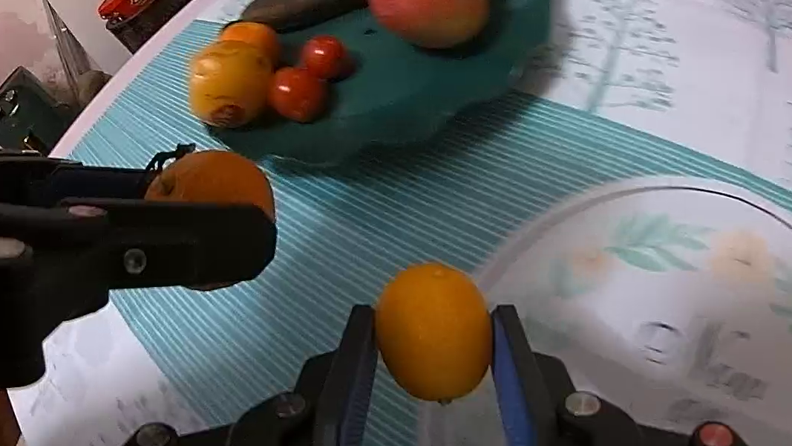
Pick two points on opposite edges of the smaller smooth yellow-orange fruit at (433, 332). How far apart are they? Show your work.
Real size ≈ 3.5 cm
Opposite edges: (422, 264), (445, 401)
Size in the image = sqrt((445 - 422)^2 + (401 - 264)^2) = 139 px
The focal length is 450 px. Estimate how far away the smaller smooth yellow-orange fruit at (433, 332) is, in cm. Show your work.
Distance from the camera = focal length * real size / size in the image = 450 * 3.5 / 139 = 11.3 cm
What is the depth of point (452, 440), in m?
0.152
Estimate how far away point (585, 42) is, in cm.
25.2
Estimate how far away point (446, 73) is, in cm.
25.0
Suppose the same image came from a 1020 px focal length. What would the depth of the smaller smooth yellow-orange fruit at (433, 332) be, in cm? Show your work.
Distance from the camera = focal length * real size / size in the image = 1020 * 3.5 / 139 = 25.7 cm
